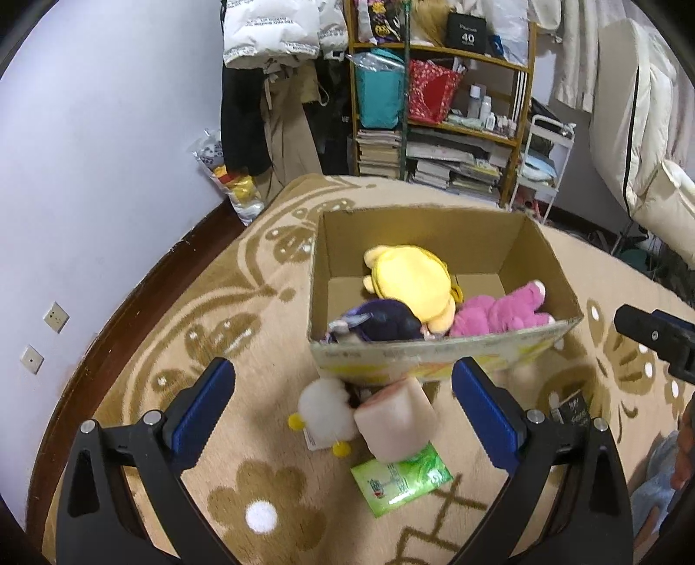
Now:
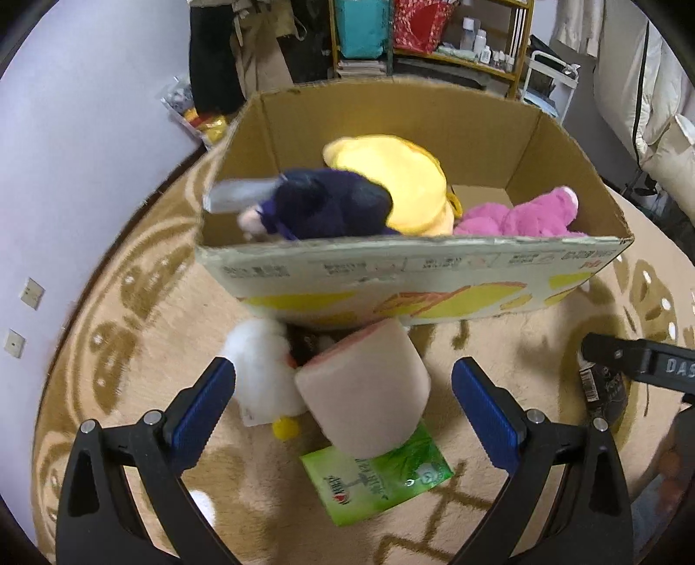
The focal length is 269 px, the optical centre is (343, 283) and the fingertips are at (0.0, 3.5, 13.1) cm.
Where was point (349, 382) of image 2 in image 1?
[388, 418]
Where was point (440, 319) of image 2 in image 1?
[444, 377]
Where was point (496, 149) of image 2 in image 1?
[490, 247]
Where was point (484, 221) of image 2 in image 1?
[476, 310]
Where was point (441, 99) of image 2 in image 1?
[450, 217]
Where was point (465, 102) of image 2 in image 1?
[468, 217]
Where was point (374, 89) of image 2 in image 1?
[404, 214]
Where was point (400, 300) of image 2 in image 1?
[418, 367]
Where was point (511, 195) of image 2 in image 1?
[502, 278]
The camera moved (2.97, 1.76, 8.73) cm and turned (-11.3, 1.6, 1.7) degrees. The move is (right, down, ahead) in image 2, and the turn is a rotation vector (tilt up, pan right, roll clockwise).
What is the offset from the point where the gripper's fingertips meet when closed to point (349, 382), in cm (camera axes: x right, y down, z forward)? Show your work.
In image 1: (388, 418)
Lens distortion: too large to triangulate
Estimated depth ≈ 10.7 cm
Right of the camera ≈ 0.3 cm
Down from the camera ≈ 4.1 cm
From the fingertips = (right, down, depth) − fingertips = (0.3, 4.1, 10.7) − (0.0, 3.5, 13.1) = (0.3, 0.6, -2.4) cm
Between the fingers? yes
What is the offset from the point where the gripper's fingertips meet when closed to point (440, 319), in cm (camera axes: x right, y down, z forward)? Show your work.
In image 1: (444, 377)
Lens distortion: small
Without the rotation = (444, 377) rotated by (11.3, -1.6, -1.7) degrees = (433, 317)
Disparity in x = 433 − 440 = -7 px, too small to triangulate
Estimated depth ≈ 17.6 cm
Right of the camera ≈ 6.7 cm
Down from the camera ≈ 2.5 cm
From the fingertips = (right, down, depth) − fingertips = (6.7, 2.5, 17.6) − (0.0, 3.5, 13.1) = (6.7, -1.0, 4.5) cm
Between the fingers? no
